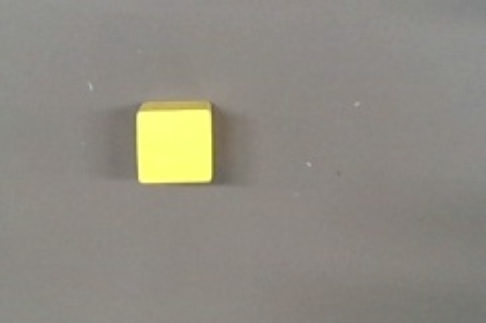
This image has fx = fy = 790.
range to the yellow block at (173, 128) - 52.3 cm
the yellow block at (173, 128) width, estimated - 5.0 cm
